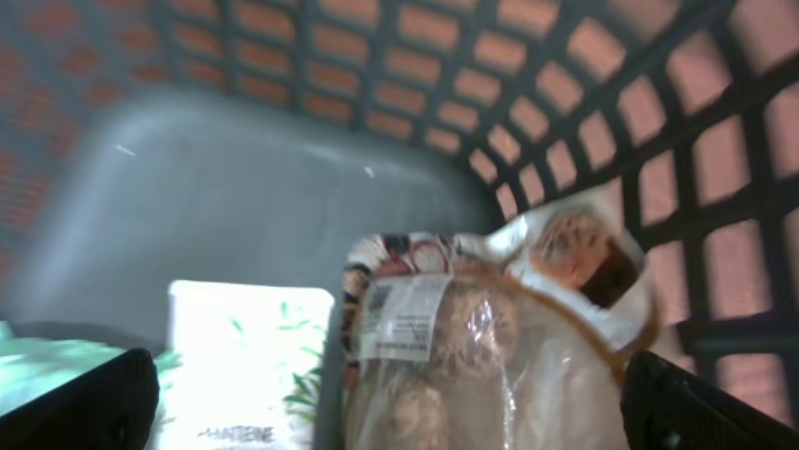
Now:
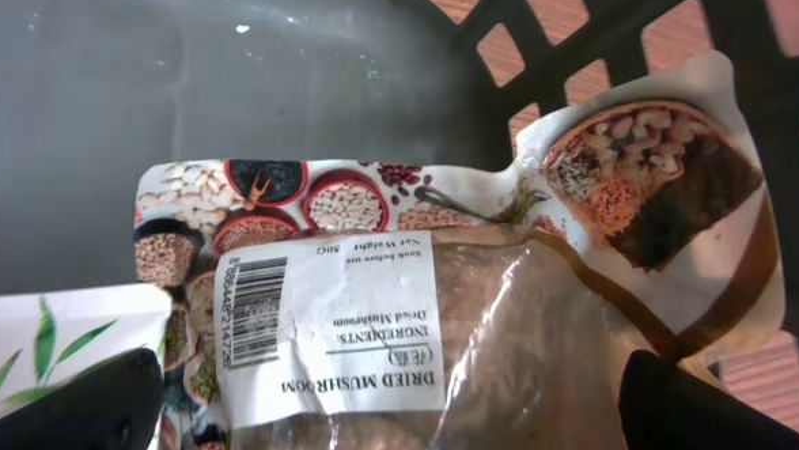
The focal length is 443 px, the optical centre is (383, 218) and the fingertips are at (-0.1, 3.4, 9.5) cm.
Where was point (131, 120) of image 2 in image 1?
[311, 212]
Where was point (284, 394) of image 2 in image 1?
[376, 347]
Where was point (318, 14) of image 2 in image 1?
[410, 168]
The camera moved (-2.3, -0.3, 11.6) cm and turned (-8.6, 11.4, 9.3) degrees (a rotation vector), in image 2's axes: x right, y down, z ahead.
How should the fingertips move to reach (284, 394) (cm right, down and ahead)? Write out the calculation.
In image 1: (376, 347)
Lens distortion: small
Without the rotation = (376, 347) rotated by (8.6, -11.4, -9.3) degrees = (304, 286)
Parallax in y = 286 - 394 = -108 px
Pixels from centre = 286 - 218 = 68 px
Depth = (focal length * move down - pixels from centre * move ahead) / parallax = (443 * (-0.3) - 68 * 11.6) / (-108) = (-132.9 - 788.8) / (-108) = -921.7 / (-108) = 8.5 cm
Right of the camera = (x - centre x) * depth / focal length = (284 - 383) * 8.5 / 443 = -1.9 cm
Down from the camera = (y - centre y) * depth / focal length = (394 - 218) * 8.5 / 443 = 3.4 cm
Offset = (right, down, depth) - fingertips = (-1.9, 3.4, 8.5) - (-0.1, 3.4, 9.5) = (-1.8, 0.0, -1.0) cm
Between the fingers? yes
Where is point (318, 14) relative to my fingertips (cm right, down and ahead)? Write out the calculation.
In image 1: (410, 168)
Lens distortion: small
Without the rotation = (410, 168) rotated by (8.6, -11.4, -9.3) degrees = (307, 102)
Parallax in y = 102 - 14 = 88 px
Pixels from centre = 102 - 218 = -116 px
Depth = (focal length * move down - pixels from centre * move ahead) / parallax = (443 * (-0.3) - (-116) * 11.6) / 88 = (-132.9 - (-1345.6)) / 88 = 1212.7 / 88 = 13.8 cm
Right of the camera = (x - centre x) * depth / focal length = (318 - 383) * 13.8 / 443 = -2.0 cm
Down from the camera = (y - centre y) * depth / focal length = (14 - 218) * 13.8 / 443 = -6.4 cm
Offset = (right, down, depth) - fingertips = (-2.0, -6.4, 13.8) - (-0.1, 3.4, 9.5) = (-1.9, -9.8, 4.3) cm
Between the fingers? no
